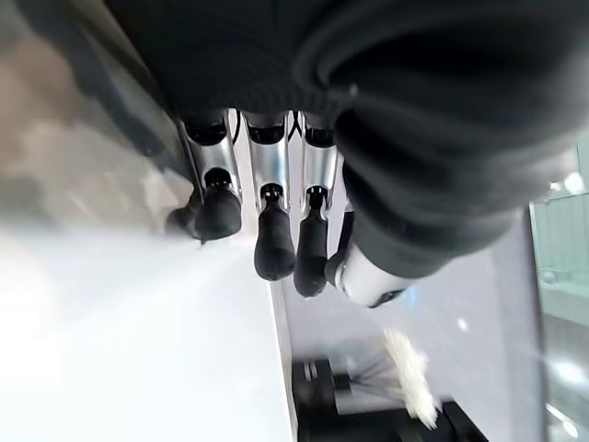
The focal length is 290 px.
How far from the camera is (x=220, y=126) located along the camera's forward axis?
0.105m

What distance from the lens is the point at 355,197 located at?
0.237 feet

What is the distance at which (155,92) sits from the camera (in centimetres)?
8.9

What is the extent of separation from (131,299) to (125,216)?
0.073ft

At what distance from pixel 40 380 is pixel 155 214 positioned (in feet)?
0.168

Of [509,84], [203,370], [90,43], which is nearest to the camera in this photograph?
[509,84]

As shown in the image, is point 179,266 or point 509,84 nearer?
point 509,84

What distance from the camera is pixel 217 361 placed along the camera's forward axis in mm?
153

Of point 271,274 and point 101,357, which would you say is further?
point 271,274

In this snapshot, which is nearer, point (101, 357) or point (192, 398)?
point (101, 357)

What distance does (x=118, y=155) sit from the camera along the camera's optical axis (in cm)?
7.2

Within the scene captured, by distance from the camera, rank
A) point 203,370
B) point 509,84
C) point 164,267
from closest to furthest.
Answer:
point 509,84, point 164,267, point 203,370

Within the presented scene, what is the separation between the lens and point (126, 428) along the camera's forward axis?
73mm

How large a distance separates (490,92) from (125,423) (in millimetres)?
104

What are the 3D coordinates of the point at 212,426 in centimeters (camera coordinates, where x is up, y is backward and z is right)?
(-9.0, -13.7, -4.2)

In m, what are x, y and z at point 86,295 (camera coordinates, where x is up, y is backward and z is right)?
(-0.012, -0.061, -0.045)

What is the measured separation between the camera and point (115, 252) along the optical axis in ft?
0.230

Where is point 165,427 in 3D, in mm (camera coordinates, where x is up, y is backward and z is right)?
(-63, -95, -44)

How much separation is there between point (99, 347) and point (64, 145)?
44mm

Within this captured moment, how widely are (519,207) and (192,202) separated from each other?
0.105 meters

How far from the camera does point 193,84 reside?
2.56 inches

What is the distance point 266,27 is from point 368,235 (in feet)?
0.167

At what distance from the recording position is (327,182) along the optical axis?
0.136m
